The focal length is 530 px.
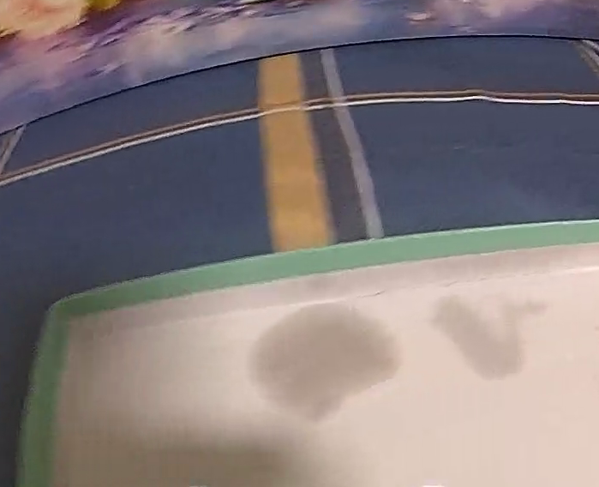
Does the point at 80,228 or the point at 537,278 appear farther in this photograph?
the point at 80,228

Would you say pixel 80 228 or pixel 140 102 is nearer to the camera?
pixel 80 228

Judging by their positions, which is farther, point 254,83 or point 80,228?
point 254,83

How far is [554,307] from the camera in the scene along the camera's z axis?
211mm

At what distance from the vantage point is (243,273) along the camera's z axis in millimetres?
213

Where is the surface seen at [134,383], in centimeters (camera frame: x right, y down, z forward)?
(-7.1, 5.8, 21.3)

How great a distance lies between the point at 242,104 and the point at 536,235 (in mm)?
197

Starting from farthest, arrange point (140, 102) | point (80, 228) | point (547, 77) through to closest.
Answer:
point (140, 102), point (547, 77), point (80, 228)

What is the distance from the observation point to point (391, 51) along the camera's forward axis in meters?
0.352

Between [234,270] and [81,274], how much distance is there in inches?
3.79

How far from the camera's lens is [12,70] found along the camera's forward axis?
34.3 centimetres

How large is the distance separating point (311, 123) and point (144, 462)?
0.665 feet

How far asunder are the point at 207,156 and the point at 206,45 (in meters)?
0.110

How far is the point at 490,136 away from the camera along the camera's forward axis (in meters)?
0.281

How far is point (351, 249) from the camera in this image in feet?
0.690

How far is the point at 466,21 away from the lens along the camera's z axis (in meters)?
0.350

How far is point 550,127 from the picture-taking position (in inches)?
11.29

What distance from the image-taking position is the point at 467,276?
0.223 meters

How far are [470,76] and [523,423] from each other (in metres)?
0.231

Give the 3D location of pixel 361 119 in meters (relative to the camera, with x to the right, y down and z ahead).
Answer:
(0.035, -0.072, 0.298)

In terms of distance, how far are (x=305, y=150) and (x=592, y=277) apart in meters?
0.160

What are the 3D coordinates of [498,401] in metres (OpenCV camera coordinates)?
(0.078, 0.059, 0.188)

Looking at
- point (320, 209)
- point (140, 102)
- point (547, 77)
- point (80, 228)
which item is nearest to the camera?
point (320, 209)
